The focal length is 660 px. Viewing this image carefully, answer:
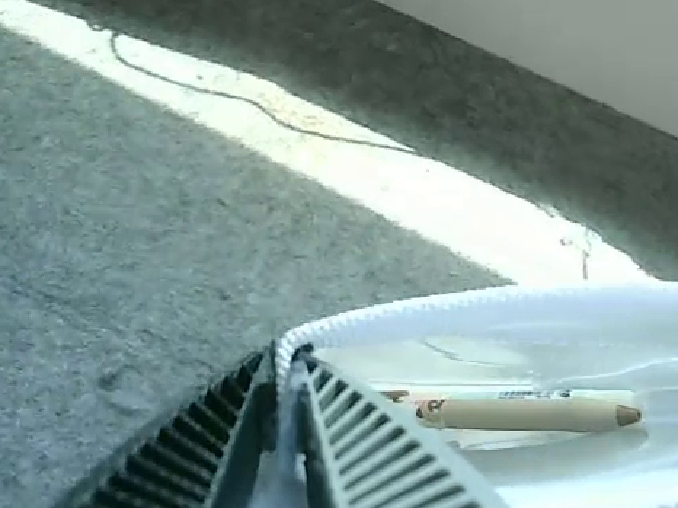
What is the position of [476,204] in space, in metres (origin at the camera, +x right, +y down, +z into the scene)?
(0.082, -0.030, 0.401)

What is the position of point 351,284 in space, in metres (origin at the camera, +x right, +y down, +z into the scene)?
(0.007, 0.016, 0.351)

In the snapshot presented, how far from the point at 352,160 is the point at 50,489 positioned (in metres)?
0.24

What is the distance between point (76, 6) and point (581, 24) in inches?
12.46

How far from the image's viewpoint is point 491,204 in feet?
1.32

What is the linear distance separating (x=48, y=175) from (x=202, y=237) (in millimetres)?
86

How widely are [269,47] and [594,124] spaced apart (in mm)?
225

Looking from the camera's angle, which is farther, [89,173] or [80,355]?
[89,173]

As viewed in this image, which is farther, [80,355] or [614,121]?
[614,121]

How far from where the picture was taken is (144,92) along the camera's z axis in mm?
377

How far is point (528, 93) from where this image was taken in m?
0.46

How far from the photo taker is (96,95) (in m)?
0.37

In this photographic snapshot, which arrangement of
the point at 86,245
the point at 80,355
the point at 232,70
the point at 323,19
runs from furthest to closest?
the point at 323,19 > the point at 232,70 > the point at 86,245 > the point at 80,355

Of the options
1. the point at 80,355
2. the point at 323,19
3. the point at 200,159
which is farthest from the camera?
the point at 323,19

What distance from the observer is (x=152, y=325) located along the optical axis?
0.31 m

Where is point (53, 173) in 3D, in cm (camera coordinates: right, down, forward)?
(-14.9, -4.2, 33.6)

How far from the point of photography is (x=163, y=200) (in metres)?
0.35

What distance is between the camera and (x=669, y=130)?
0.47 meters

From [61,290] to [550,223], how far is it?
28.2 cm

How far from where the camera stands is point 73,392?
286mm

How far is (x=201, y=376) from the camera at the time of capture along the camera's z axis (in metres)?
0.30

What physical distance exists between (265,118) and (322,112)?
0.04 meters

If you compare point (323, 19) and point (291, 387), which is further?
point (323, 19)
